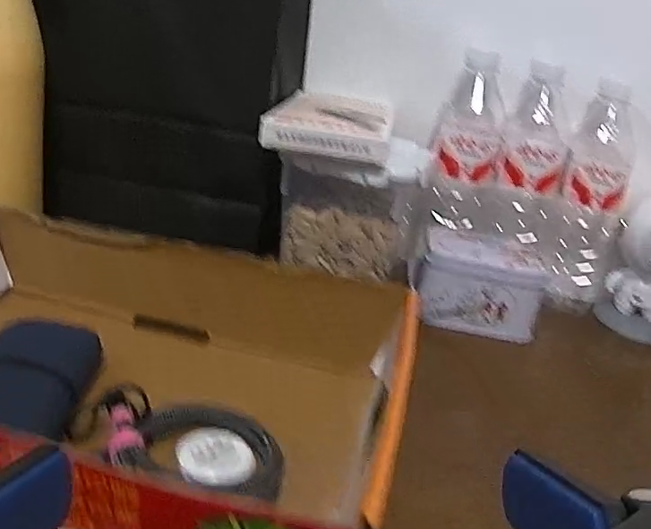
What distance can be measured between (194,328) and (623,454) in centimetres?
31.2

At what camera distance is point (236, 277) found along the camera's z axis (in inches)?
17.51

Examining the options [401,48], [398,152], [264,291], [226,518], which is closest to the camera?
[226,518]

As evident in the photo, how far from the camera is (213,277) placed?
1.468 feet

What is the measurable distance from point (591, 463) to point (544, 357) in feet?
0.46

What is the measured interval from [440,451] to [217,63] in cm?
35.2

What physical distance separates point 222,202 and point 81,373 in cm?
23.8

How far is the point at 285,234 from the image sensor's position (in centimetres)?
56.1

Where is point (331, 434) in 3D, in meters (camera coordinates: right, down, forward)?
(0.004, 0.101, 0.387)

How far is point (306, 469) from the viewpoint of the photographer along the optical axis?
0.36m

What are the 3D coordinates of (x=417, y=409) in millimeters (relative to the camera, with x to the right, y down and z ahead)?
(61, 95, 427)

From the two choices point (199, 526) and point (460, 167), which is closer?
point (199, 526)

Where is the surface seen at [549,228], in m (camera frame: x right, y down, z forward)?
(0.206, -0.034, 0.590)

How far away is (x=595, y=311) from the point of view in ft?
2.03

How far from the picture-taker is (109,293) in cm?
47.0

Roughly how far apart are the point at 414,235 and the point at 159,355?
10.54 inches

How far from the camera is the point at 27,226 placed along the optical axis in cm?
46.2

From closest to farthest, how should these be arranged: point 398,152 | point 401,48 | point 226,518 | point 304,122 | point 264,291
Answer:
point 226,518 → point 264,291 → point 304,122 → point 398,152 → point 401,48

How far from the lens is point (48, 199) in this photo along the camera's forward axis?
0.60 meters

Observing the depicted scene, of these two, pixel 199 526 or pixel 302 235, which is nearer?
pixel 199 526

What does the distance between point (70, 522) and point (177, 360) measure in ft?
0.64

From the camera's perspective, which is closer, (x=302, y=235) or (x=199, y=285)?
(x=199, y=285)

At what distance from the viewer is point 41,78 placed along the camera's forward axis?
0.50 meters
